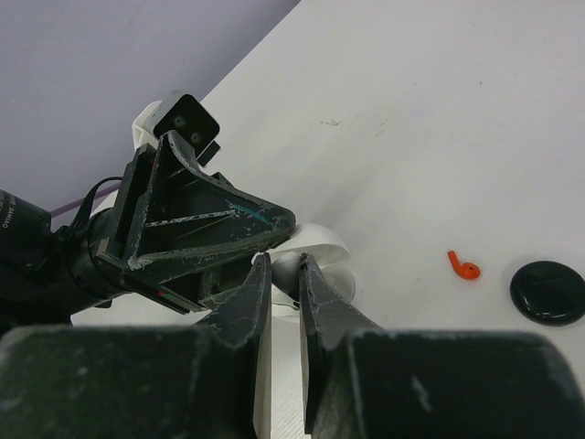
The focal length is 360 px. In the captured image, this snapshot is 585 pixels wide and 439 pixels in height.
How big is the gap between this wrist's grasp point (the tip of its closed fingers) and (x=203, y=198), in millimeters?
68

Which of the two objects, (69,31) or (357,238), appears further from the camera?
(69,31)

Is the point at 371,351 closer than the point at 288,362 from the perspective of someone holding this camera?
Yes

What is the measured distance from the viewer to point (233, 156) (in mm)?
507

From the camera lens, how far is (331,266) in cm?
16.4

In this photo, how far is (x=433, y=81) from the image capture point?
0.422m

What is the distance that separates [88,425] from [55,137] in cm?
65.4

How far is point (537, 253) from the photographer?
0.290 meters

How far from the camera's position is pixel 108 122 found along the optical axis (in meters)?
0.594

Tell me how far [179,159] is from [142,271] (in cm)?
6.9

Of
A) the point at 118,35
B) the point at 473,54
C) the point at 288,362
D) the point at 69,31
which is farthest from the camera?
the point at 118,35

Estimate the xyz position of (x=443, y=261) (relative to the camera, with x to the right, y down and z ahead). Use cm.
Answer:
(13.6, 3.6, 31.8)

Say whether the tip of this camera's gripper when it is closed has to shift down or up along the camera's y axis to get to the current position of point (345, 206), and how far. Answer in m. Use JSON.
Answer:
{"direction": "up", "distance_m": 0.033}

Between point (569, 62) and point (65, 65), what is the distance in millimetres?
639

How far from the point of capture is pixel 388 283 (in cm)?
33.0

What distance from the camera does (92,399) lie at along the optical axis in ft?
0.100

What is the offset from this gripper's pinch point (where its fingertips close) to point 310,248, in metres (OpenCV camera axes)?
(0.010, -0.005, 0.005)

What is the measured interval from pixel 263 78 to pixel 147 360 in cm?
59.0

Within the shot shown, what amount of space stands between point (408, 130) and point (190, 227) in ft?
1.007

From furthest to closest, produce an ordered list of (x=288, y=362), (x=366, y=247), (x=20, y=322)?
(x=366, y=247) → (x=20, y=322) → (x=288, y=362)

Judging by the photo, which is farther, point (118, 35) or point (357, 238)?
point (118, 35)

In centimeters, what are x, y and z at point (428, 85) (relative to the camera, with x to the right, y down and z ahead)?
(16.2, -16.1, 42.2)

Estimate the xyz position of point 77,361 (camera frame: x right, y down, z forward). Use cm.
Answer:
(-2.0, 1.3, 3.2)

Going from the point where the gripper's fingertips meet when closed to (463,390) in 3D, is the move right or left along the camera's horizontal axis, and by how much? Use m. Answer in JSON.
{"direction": "right", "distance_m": 0.017}

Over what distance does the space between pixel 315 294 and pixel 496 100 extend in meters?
0.377

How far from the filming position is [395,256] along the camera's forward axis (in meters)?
0.339

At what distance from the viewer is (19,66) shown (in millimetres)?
487
